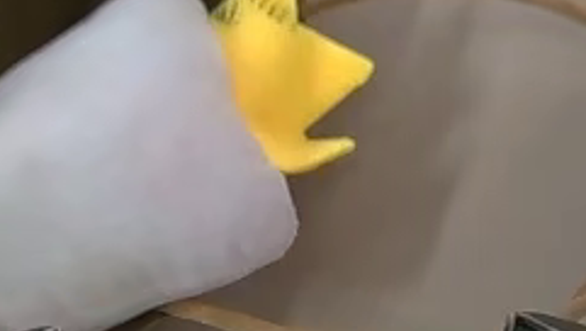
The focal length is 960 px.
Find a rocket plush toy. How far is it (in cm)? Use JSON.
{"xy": [108, 188], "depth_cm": 19.2}
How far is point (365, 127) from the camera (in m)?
0.224
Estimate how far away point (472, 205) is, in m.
0.193
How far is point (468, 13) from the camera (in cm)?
22.2
